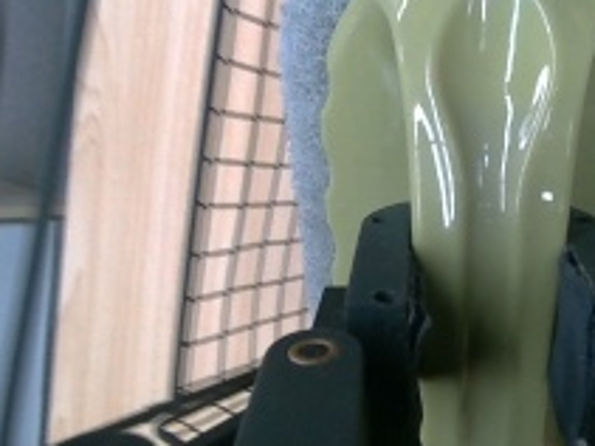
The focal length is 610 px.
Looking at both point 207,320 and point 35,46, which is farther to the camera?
point 35,46

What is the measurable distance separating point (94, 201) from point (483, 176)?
289 millimetres

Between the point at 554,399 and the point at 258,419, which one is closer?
the point at 258,419

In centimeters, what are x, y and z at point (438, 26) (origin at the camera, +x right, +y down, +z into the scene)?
(1.9, -2.7, 8.2)

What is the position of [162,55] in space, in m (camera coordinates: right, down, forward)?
(-0.061, -0.078, 0.302)

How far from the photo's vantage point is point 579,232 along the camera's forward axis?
0.276 feet

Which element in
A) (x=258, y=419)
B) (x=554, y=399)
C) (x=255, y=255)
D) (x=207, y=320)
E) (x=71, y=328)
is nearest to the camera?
(x=258, y=419)

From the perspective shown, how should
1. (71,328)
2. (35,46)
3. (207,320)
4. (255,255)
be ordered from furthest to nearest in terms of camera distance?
(35,46)
(71,328)
(207,320)
(255,255)

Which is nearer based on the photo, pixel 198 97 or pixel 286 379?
pixel 286 379

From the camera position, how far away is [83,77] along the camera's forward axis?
0.341 metres

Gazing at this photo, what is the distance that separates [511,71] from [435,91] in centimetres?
1.1

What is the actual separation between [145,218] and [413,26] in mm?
250

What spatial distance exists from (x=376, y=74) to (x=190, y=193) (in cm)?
20.7

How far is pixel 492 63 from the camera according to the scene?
8.0cm

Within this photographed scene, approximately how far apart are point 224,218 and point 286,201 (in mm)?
37

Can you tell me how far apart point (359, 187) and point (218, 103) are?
178 mm

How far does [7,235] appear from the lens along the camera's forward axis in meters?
1.272

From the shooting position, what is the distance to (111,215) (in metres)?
0.333

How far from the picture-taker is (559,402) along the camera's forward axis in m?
0.081

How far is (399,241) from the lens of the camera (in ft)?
0.293

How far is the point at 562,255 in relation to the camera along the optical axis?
0.081 metres

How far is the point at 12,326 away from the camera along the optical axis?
4.270 ft

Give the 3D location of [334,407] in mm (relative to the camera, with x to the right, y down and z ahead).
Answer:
(4, 19, 63)
